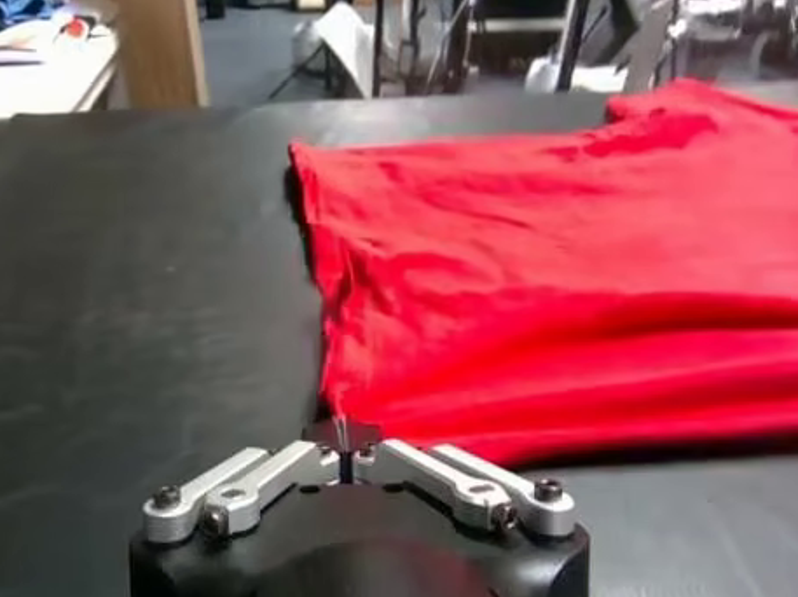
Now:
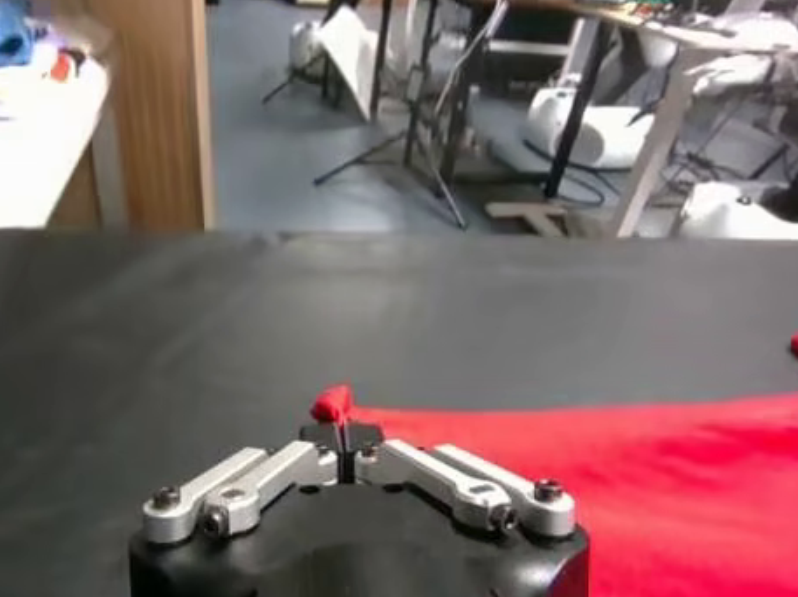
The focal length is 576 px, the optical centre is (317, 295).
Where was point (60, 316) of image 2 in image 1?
[83, 151]
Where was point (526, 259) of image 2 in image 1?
[446, 106]
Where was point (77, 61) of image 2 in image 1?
[90, 25]
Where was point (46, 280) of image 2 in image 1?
[72, 136]
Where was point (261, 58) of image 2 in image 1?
[265, 61]
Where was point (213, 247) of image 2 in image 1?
[198, 113]
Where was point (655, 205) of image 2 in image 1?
hidden
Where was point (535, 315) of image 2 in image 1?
[445, 133]
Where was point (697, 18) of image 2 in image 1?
out of view
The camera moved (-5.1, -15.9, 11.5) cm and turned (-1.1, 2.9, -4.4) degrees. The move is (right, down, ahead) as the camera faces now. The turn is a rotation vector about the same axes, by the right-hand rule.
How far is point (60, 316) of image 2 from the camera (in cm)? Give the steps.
Match in image 1: (83, 151)
Lens distortion: small
Without the rotation = (83, 151) rotated by (1.1, -2.9, 4.4) degrees = (60, 117)
Shift in y = 117 - 316 = -199 px
Pixels from centre = 117 - 295 = -178 px
Depth = (focal length * move down - pixels from centre * move ahead) / shift = (576 * (-15.9) - (-178) * 11.5) / (-199) = (-9158.4 - (-2047)) / (-199) = -7111.4 / (-199) = 35.7 cm
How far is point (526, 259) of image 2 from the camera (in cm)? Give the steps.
Match in image 1: (446, 106)
Lens distortion: small
Without the rotation = (446, 106) rotated by (1.1, -2.9, 4.4) degrees = (431, 105)
Shift in y = 105 - 259 = -154 px
Pixels from centre = 105 - 295 = -190 px
Depth = (focal length * move down - pixels from centre * move ahead) / shift = (576 * (-15.9) - (-190) * 11.5) / (-154) = (-9158.4 - (-2185)) / (-154) = -6973.4 / (-154) = 45.3 cm
